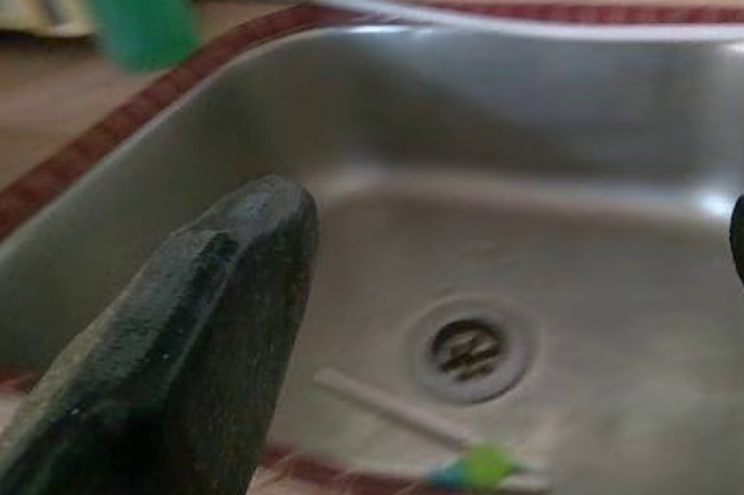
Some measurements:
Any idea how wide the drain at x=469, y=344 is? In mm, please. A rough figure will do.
72
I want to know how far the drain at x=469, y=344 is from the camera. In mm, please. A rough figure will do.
419
